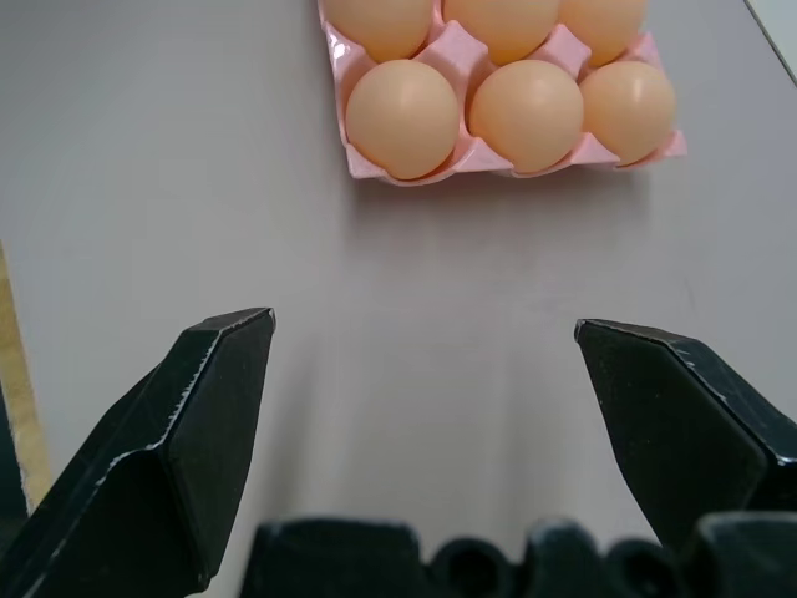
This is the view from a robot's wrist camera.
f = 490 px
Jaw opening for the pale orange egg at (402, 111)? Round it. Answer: Just about 4cm.
